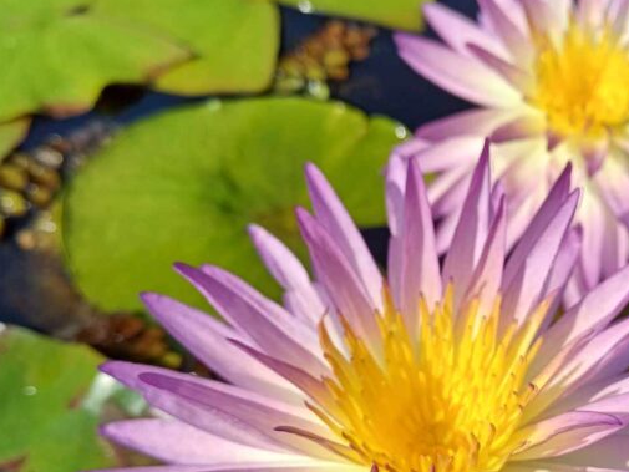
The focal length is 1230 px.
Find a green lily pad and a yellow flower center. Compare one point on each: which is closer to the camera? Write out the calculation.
Green lily pad: at (212, 191), depth: about 34.9 cm
Yellow flower center: at (432, 394), depth: about 25.0 cm
Compare the depths: 25.0 < 34.9
Answer: yellow flower center
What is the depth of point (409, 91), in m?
0.389
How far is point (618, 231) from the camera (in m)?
0.306
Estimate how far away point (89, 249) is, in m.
0.337
